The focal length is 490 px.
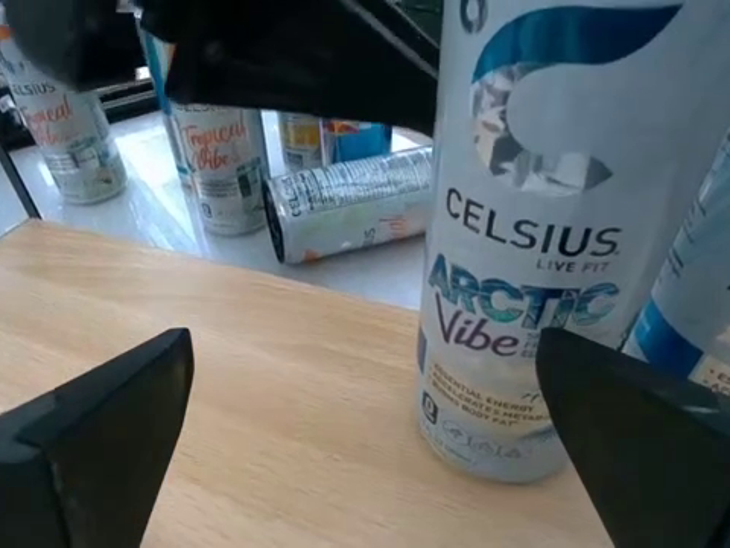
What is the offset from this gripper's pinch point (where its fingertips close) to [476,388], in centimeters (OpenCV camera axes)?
(3.0, 1.3, 2.6)

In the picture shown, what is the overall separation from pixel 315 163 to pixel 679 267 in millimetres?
298

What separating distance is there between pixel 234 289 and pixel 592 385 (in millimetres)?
184

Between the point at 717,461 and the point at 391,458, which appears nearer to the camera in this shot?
the point at 717,461

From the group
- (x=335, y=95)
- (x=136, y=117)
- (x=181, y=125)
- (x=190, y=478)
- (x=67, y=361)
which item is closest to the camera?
(x=335, y=95)

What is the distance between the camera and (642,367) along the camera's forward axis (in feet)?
0.286

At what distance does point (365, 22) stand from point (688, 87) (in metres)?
0.077

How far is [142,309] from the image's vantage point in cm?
23.1

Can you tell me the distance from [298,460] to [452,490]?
53mm

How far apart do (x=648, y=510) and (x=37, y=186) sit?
19.20 inches

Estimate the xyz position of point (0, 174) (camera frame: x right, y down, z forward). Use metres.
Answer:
(-0.348, -0.095, 0.434)

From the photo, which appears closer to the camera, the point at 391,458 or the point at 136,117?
the point at 391,458

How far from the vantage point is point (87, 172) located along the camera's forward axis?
14.56 inches

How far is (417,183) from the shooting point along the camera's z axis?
31.0 cm

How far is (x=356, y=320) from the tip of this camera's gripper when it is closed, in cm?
11.7

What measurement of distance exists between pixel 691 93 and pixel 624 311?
5.1 cm

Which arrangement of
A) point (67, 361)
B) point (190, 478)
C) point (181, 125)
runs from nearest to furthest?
point (190, 478) → point (67, 361) → point (181, 125)

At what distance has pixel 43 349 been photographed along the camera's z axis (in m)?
0.212

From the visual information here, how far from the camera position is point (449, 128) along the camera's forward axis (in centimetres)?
10.3

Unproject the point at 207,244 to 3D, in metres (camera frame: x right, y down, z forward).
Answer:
(-0.114, -0.022, 0.346)

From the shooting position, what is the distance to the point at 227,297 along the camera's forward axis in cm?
23.7

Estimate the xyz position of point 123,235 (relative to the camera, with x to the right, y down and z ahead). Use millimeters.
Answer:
(-183, -30, 356)

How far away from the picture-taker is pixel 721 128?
0.301 feet

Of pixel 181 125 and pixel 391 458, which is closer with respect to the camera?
pixel 391 458

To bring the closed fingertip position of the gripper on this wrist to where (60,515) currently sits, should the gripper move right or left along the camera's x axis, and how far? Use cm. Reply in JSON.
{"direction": "left", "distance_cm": 3.8}

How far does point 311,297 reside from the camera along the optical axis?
0.779 ft

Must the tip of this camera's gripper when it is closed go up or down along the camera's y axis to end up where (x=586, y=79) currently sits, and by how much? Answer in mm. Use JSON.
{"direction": "up", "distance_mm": 49}
